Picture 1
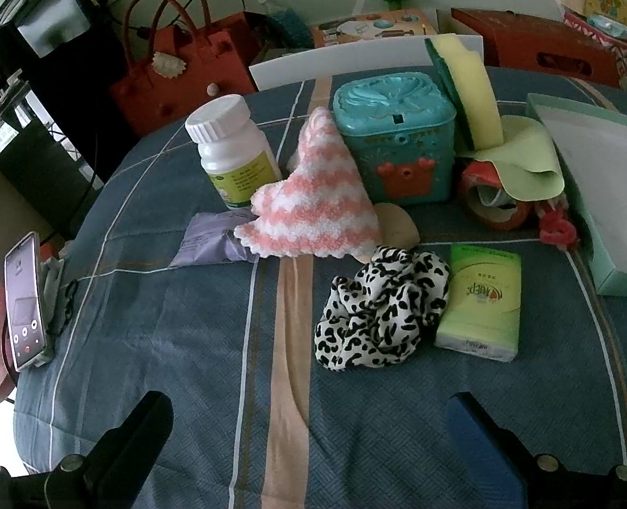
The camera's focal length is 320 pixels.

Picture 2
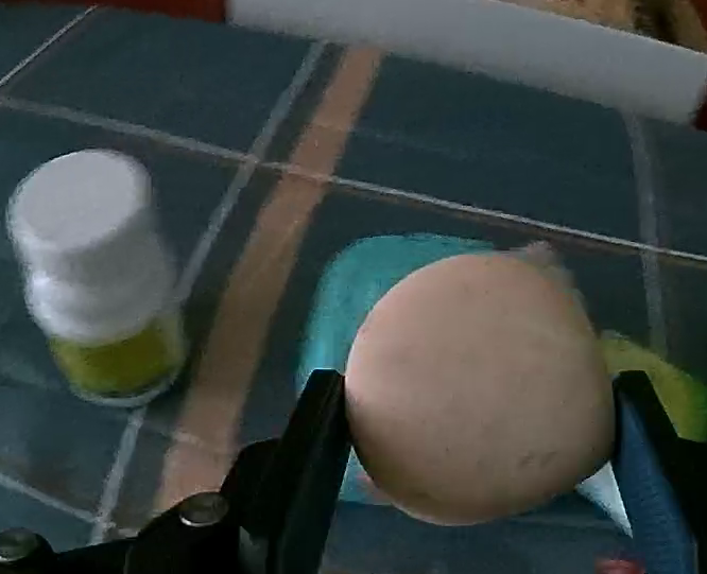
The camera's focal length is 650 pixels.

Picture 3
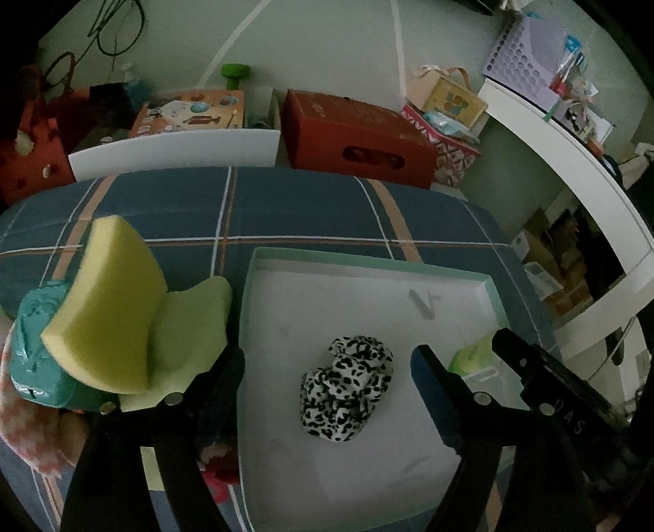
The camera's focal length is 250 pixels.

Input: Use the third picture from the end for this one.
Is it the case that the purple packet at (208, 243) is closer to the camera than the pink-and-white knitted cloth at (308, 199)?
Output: No
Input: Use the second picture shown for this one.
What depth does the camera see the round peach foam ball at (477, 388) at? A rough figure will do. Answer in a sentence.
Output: The round peach foam ball at (477, 388) has a depth from the camera of 11 centimetres.
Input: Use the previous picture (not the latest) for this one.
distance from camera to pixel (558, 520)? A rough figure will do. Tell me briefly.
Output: In camera coordinates, pixel (558, 520) has a depth of 25 centimetres.
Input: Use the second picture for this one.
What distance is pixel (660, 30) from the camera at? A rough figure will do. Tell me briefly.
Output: Pixel (660, 30) lies at roughly 58 centimetres from the camera.
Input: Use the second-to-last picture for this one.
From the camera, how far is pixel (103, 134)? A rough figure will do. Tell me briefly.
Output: Pixel (103, 134) lies at roughly 37 centimetres from the camera.
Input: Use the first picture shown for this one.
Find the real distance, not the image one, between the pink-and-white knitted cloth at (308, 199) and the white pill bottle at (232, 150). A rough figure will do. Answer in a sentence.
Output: In the real scene, the pink-and-white knitted cloth at (308, 199) and the white pill bottle at (232, 150) are separated by 11 centimetres, point to point.
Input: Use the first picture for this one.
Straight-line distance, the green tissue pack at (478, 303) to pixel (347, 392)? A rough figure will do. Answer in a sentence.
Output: The vector from the green tissue pack at (478, 303) to pixel (347, 392) has a length of 10 centimetres.
